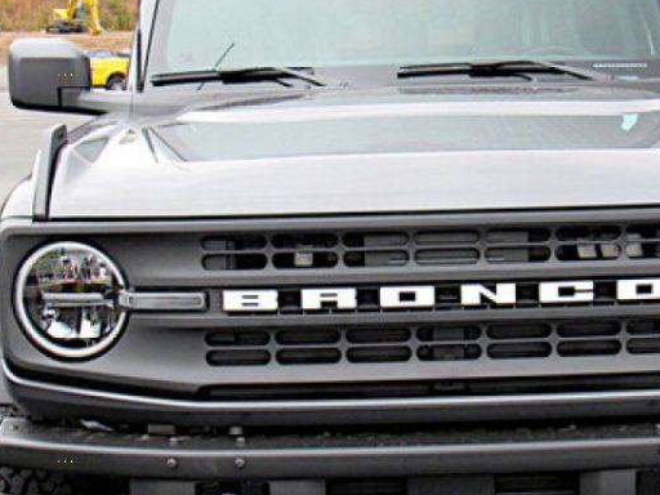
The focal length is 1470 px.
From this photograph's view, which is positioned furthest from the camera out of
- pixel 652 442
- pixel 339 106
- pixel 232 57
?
pixel 232 57

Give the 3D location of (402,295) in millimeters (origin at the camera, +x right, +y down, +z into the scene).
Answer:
(147, 98, 2966)

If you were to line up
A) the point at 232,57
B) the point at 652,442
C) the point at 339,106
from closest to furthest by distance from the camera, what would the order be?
the point at 652,442 < the point at 339,106 < the point at 232,57

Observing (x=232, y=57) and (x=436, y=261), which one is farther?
(x=232, y=57)

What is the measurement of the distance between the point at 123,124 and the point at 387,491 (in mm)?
1521

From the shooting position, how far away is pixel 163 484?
2.96m

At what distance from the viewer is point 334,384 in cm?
298

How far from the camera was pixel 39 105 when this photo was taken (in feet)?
15.5

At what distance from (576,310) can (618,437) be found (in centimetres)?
27

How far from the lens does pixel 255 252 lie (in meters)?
3.00

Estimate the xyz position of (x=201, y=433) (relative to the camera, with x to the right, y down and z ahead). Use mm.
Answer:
(-264, 384, 3037)

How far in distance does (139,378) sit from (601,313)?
95 cm

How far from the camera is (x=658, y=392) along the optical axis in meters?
2.96

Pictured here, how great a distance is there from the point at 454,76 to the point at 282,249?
1592 millimetres

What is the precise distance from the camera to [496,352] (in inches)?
118

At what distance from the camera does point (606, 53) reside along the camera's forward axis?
4607 mm

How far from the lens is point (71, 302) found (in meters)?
3.09

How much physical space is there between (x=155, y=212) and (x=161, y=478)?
0.55 meters

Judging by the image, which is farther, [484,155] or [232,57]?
[232,57]

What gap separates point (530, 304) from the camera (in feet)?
9.77

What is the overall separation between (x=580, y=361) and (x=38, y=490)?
3.94ft

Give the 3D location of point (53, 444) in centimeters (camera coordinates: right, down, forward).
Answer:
(-56, 40, 303)

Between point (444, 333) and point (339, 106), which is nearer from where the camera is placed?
point (444, 333)
